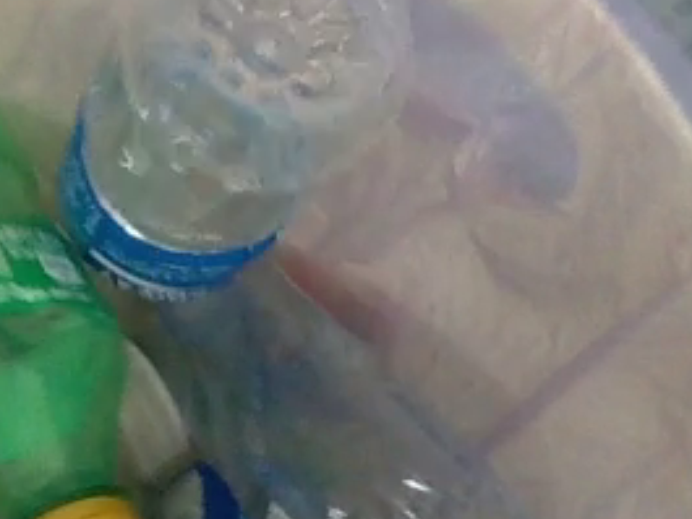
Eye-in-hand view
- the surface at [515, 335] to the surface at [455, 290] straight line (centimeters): 2.6
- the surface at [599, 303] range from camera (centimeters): 23.5
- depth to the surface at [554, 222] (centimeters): 24.3
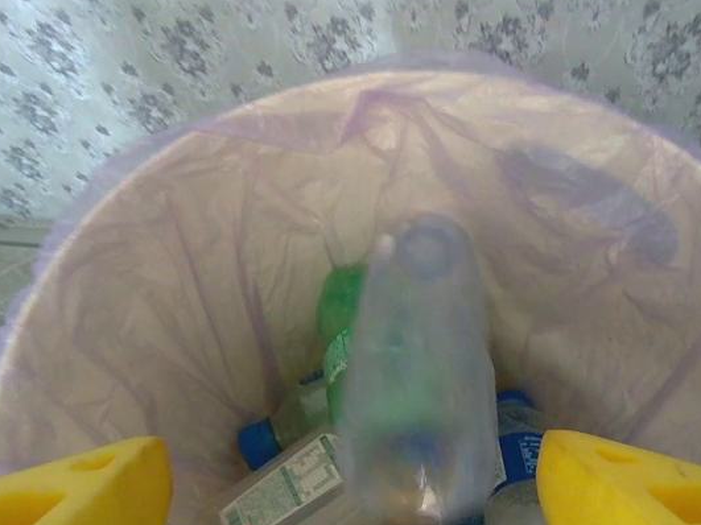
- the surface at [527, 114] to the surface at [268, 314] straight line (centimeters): 19.2
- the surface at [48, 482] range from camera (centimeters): 7.2
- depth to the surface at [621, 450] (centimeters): 8.1
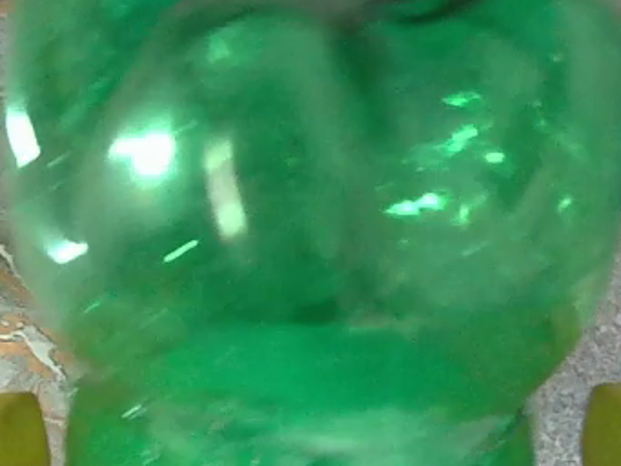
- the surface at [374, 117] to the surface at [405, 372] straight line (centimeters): 2.9
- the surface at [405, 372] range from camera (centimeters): 8.1
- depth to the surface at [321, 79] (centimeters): 7.2
